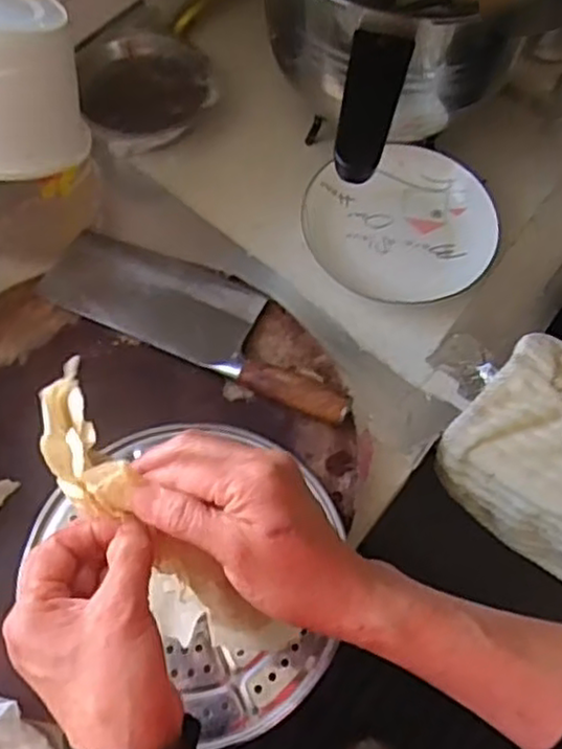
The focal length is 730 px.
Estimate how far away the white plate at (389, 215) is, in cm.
75.8
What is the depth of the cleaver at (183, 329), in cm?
65.8
